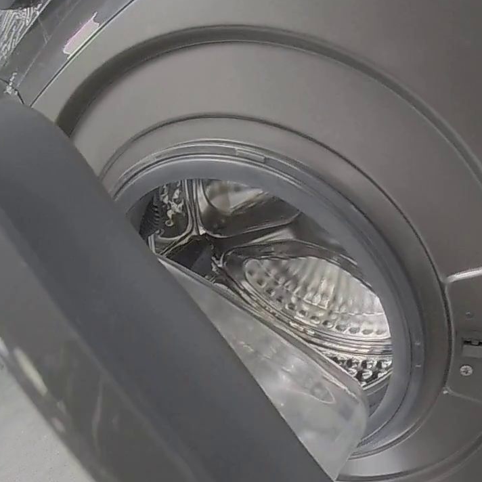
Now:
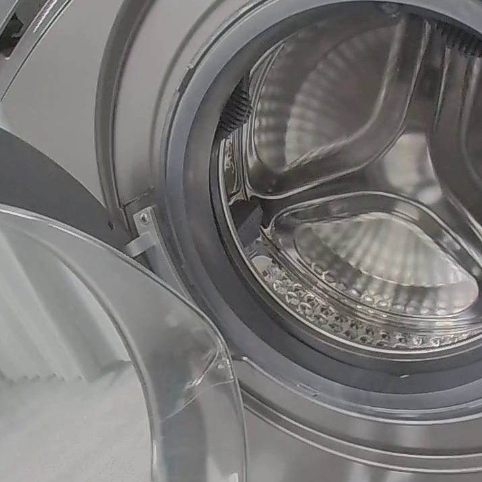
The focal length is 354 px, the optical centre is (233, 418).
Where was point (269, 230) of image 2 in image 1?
[221, 263]
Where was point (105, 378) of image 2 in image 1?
hidden
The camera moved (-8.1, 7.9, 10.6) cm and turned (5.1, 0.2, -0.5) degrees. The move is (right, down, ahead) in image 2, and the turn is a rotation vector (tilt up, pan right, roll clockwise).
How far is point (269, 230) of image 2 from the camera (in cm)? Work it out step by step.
In image 1: (221, 263)
Lens distortion: too large to triangulate
Depth ≈ 53.2 cm
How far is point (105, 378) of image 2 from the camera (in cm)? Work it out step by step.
In image 1: hidden, so can't triangulate
Depth ≈ 136.6 cm
